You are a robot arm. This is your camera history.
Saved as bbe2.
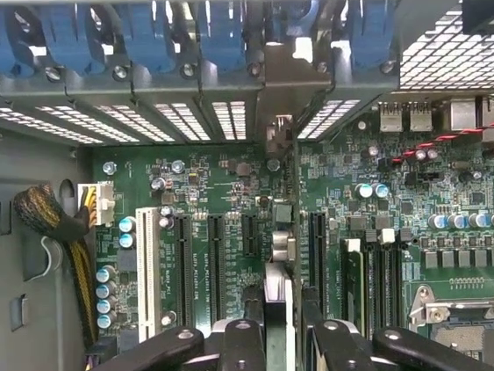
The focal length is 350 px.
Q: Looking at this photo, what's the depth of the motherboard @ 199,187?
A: Looking through the camera, the motherboard @ 199,187 is about 214mm away.
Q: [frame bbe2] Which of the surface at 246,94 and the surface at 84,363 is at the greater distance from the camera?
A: When the surface at 246,94 and the surface at 84,363 are compared by camera distance, the farther is the surface at 84,363.
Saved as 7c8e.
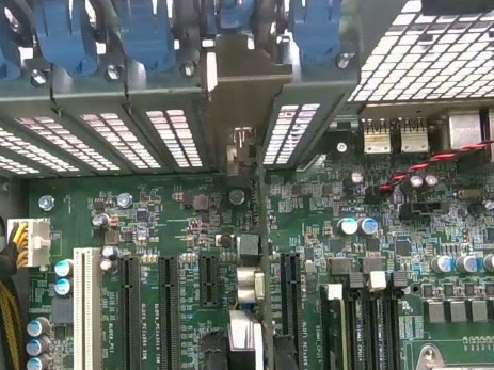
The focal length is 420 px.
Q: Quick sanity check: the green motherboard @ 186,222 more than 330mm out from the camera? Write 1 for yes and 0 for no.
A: 0
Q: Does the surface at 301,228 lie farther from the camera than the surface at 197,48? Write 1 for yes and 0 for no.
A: 1
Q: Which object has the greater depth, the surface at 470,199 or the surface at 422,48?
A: Measured from the camera, the farther of the surface at 470,199 and the surface at 422,48 is the surface at 470,199.
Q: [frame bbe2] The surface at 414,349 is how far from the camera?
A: The distance from the camera to the surface at 414,349 is 92mm.
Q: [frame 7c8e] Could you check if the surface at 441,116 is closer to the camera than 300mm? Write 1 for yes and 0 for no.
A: 1
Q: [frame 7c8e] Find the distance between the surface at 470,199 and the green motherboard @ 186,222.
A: The segment joining the surface at 470,199 and the green motherboard @ 186,222 has a length of 146mm.
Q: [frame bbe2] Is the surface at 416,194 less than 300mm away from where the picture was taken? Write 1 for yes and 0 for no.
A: 1
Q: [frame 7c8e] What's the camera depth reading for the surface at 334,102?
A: The camera is separated from the surface at 334,102 by 129mm.
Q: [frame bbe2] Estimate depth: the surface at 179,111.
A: Seen from the camera, the surface at 179,111 lies at a depth of 132mm.
